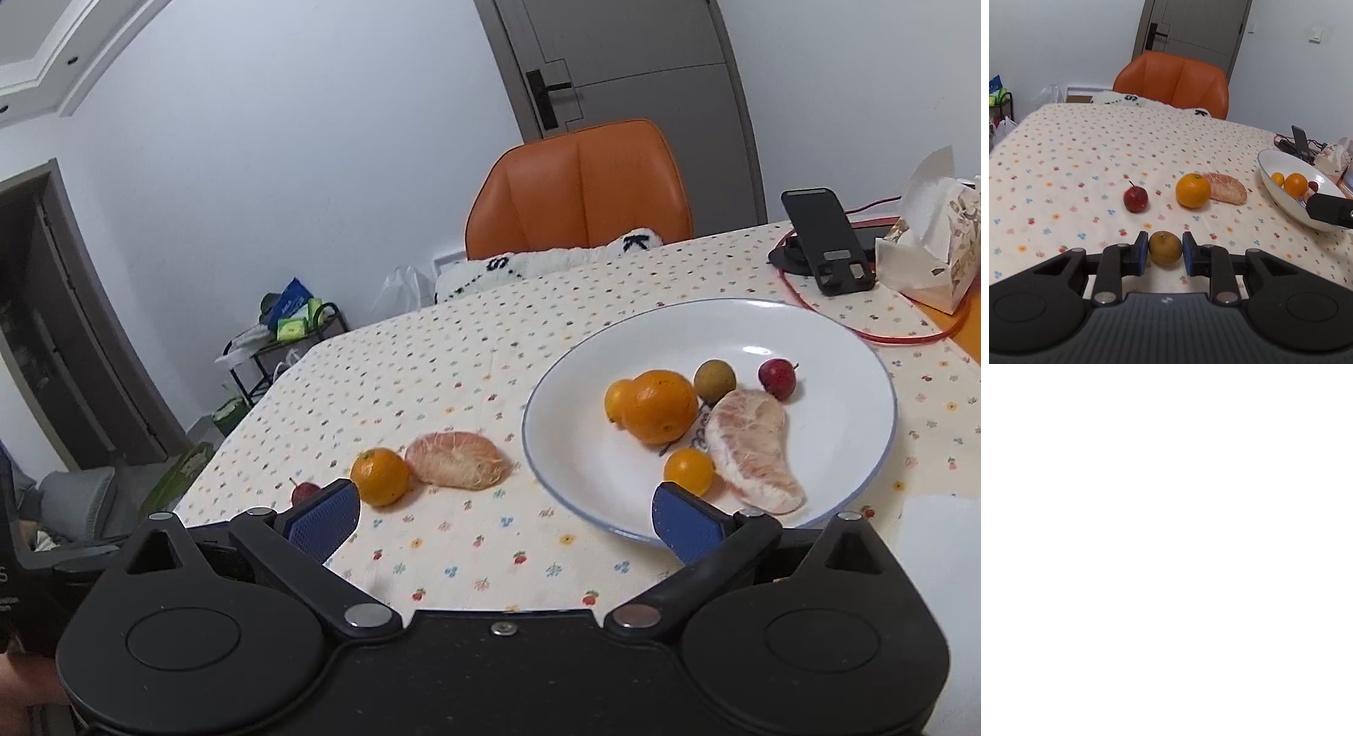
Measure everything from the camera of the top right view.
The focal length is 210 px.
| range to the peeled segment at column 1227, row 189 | 254 mm |
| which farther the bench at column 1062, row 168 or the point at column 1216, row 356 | the bench at column 1062, row 168 |
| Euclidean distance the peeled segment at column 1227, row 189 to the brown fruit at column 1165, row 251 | 143 mm |
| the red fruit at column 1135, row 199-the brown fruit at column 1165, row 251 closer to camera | the brown fruit |
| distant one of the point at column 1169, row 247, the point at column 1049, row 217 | the point at column 1049, row 217 |
